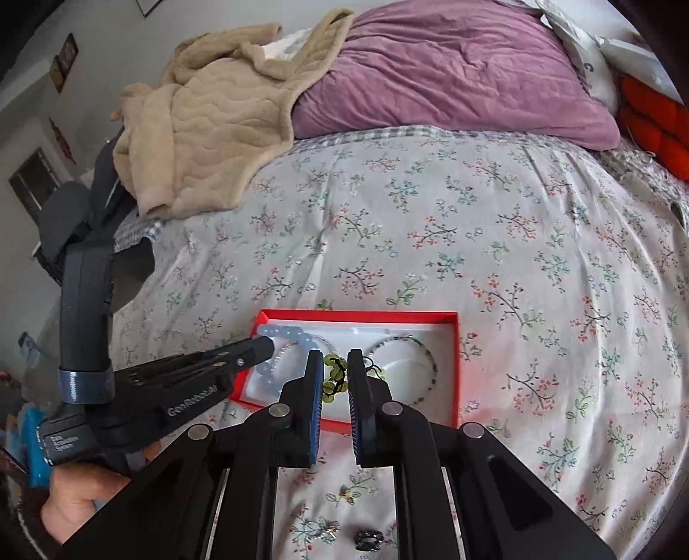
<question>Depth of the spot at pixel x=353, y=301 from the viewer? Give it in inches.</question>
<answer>11.5</answer>
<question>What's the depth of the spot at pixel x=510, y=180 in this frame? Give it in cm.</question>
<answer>28.6</answer>
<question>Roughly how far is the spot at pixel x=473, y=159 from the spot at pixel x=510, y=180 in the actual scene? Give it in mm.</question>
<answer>68</answer>
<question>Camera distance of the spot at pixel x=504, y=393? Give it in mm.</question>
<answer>182</answer>
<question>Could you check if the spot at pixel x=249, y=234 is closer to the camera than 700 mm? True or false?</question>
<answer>True</answer>
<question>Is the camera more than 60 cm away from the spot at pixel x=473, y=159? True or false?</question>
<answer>False</answer>
